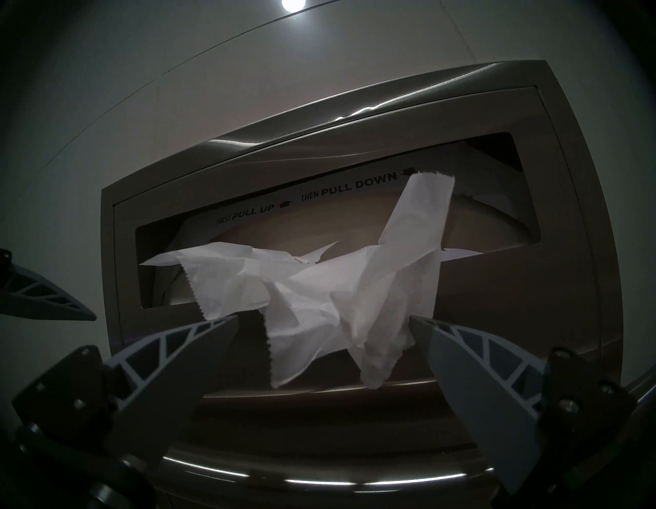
<question>Which one's nearer, point (107, 119) or point (413, 375)? Answer in a sentence.</question>
<answer>The nearer one is point (413, 375).</answer>
<question>I need to know which of point (481, 287) and point (261, 28) is farther from the camera. Answer in a sentence.</question>
<answer>It would be point (261, 28).</answer>
<question>Tell me the distance from the viewpoint to point (358, 33). Answer in a sentence.</question>
<answer>It's about 189 mm away.</answer>
<question>Compute the depth of point (113, 324) in camera coordinates. Answer in a sentence.</question>
<answer>Point (113, 324) sits about 217 mm away.</answer>
<question>What's the z-distance of point (348, 10) from the camera? Tell me briefly.</question>
<answer>Depth: 193 mm.</answer>
<question>So how far is point (261, 28) from point (113, 324)? Tell me briefly.</question>
<answer>About 329 mm apart.</answer>
